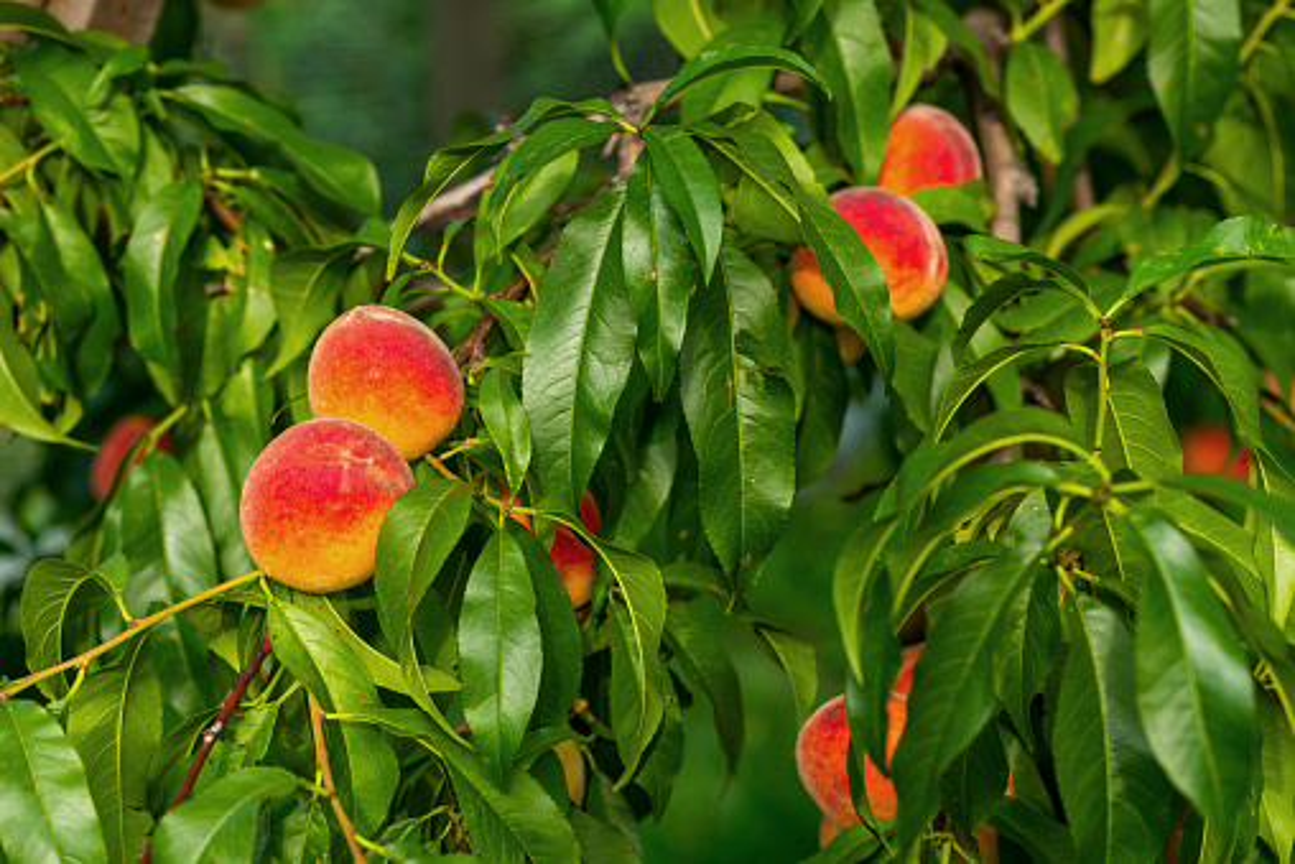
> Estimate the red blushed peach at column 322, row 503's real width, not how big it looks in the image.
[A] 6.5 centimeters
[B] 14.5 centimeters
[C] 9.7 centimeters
[A] 6.5 centimeters
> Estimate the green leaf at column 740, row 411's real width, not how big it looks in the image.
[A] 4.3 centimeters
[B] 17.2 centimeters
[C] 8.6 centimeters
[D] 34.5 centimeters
[A] 4.3 centimeters
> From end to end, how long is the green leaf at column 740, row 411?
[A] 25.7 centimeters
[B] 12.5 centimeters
[B] 12.5 centimeters
